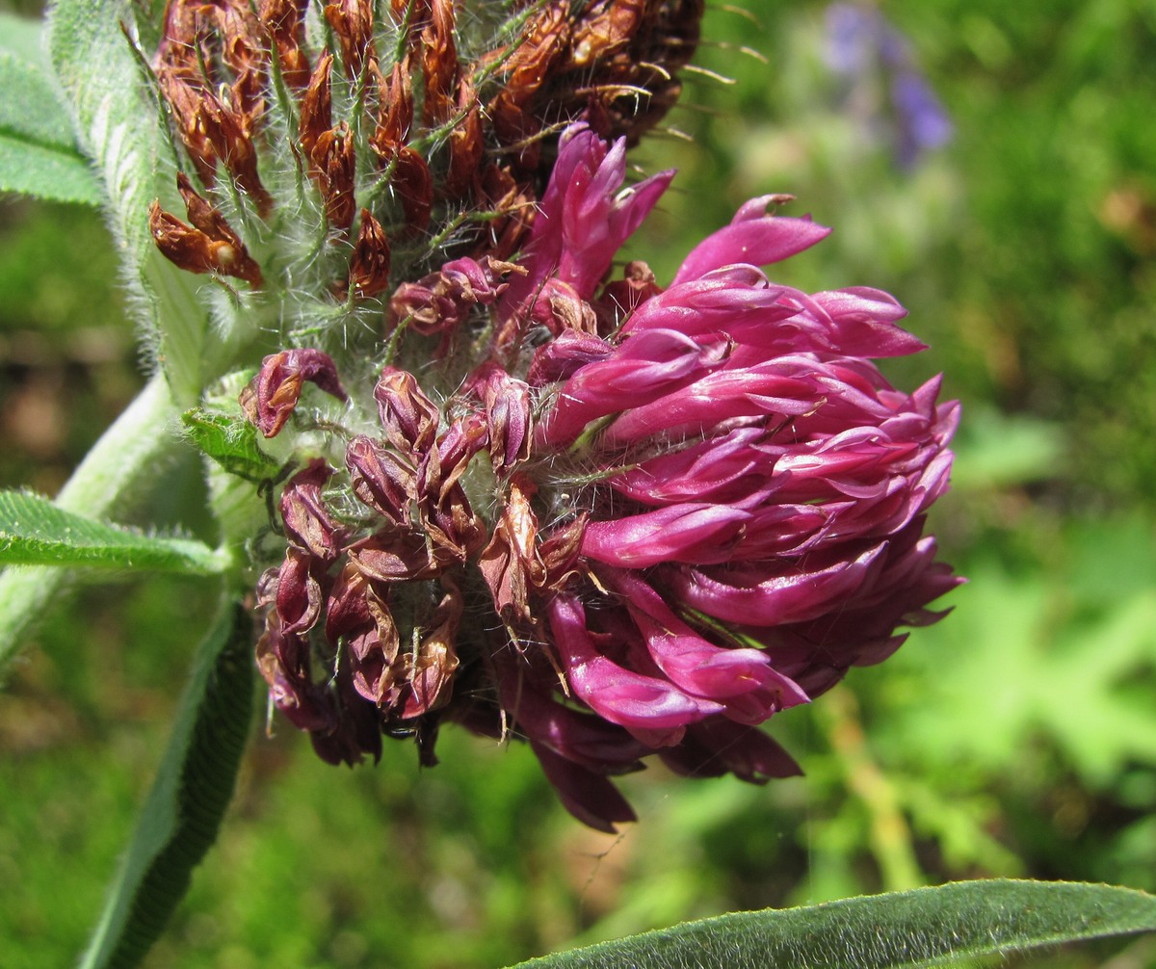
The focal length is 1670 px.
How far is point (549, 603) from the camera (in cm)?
8.0
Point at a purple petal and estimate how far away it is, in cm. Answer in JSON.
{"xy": [620, 684], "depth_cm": 7.7}
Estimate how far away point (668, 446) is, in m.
0.08
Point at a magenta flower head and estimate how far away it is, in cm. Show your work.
Position in the image: (612, 502)
Edge pixels: (265, 652), (935, 380)
Size in the image = √((935 - 265)² + (652 - 380)²) = 723 px
Real size ≈ 3.5 cm
Distance = focal length × real size / size in the image = 1670 × 3.5 / 723 = 8.1 cm
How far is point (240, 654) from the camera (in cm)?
9.1
